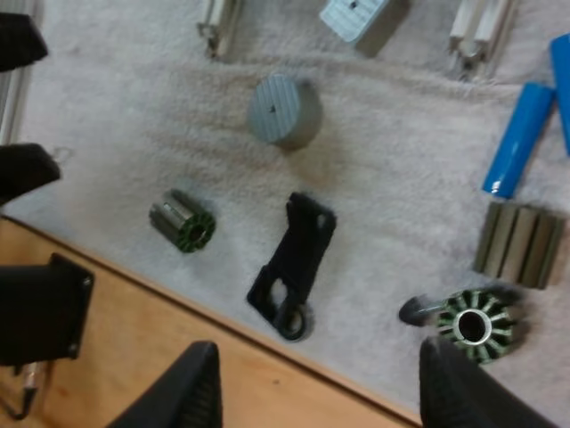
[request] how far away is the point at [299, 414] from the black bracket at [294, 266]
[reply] Straight line: 10.9 centimeters.
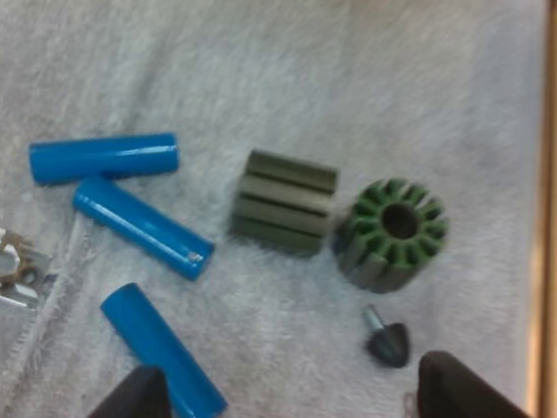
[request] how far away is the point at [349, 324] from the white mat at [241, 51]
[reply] Straight line: 15.6 centimeters.
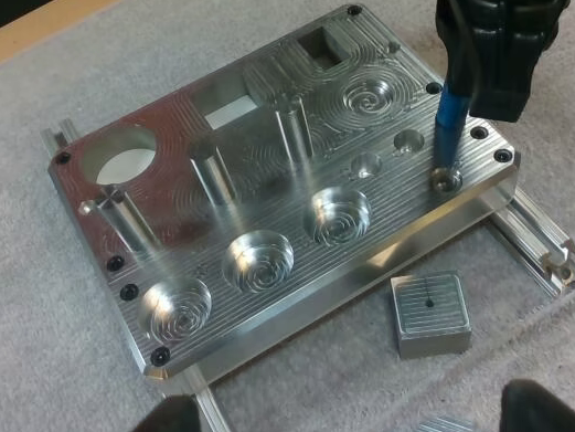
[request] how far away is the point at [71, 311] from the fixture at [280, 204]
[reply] Straight line: 16.1 centimeters.
